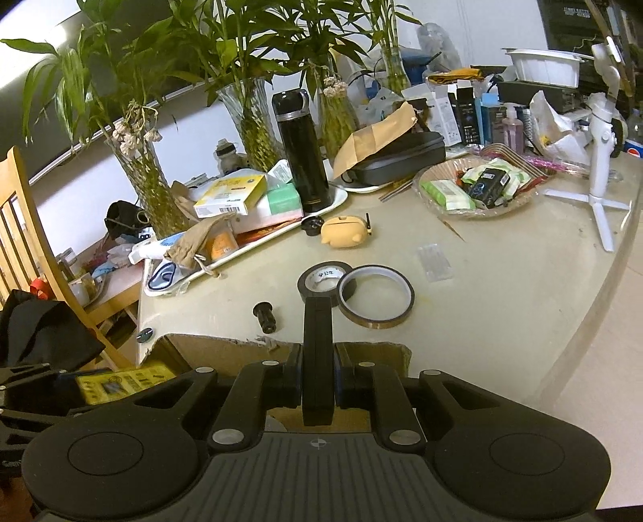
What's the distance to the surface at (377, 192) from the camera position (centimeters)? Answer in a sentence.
The depth of the surface at (377, 192) is 58.1 centimeters.

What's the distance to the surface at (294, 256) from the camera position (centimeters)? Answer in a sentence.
The depth of the surface at (294, 256) is 46.7 centimeters.

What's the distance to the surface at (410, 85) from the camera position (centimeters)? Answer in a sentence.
The depth of the surface at (410, 85) is 71.0 centimeters.

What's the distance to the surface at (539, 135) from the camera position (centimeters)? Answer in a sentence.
The depth of the surface at (539, 135) is 47.3 centimeters.

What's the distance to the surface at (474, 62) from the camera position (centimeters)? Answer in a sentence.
The depth of the surface at (474, 62) is 102.0 centimeters.

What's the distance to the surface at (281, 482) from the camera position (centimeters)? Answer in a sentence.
The depth of the surface at (281, 482) is 4.4 centimeters.

